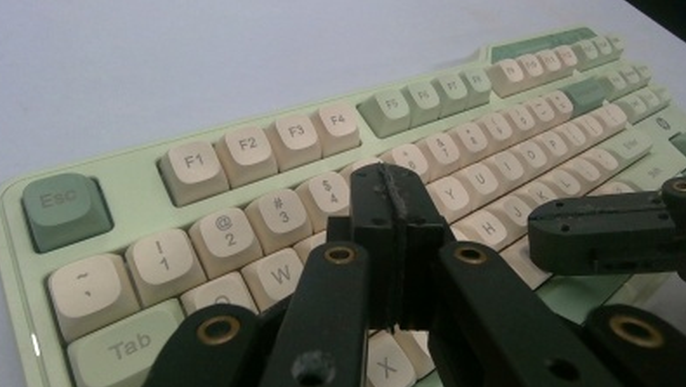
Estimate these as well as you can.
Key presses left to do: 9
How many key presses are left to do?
9 key presses

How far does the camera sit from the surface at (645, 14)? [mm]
around 444 millimeters

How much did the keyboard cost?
I can't tell the keyboard's price from the photo.

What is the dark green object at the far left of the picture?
The Esc key

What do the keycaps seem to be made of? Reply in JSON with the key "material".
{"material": "plastic"}

